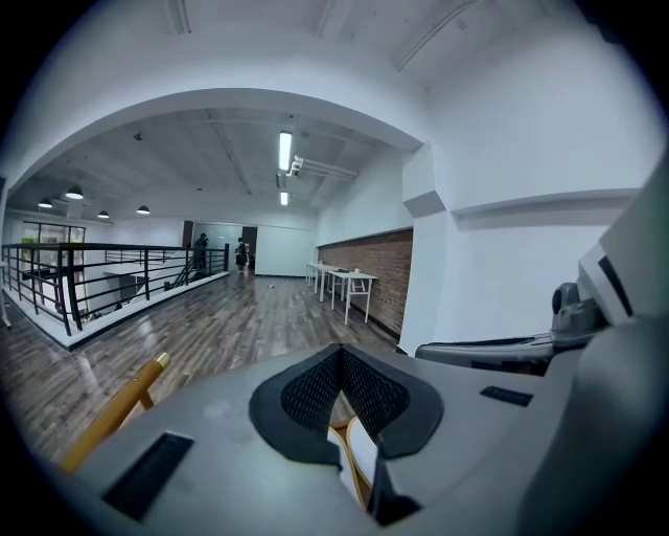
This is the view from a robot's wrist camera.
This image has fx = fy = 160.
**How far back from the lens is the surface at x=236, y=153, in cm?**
Around 286.8 centimeters.

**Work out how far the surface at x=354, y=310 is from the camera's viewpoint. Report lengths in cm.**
It's 302.3 centimeters away.

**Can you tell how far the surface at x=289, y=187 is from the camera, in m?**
It's 3.864 meters away.

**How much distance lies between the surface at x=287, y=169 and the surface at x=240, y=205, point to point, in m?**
It comes to 3.220 meters.

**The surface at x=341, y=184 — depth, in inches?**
154.1 inches or so.

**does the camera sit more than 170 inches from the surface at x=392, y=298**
no

